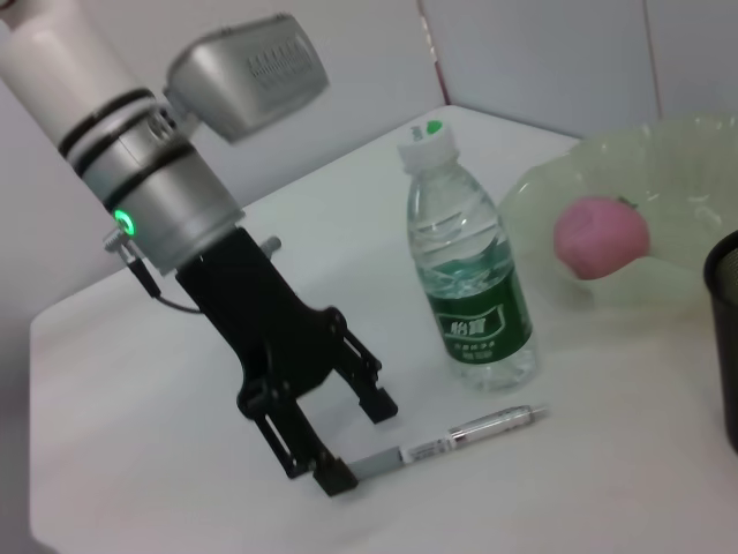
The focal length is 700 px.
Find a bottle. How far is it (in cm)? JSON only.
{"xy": [459, 245], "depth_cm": 40.5}
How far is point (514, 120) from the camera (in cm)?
83.8
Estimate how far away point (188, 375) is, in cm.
60.7
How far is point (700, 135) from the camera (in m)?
0.553
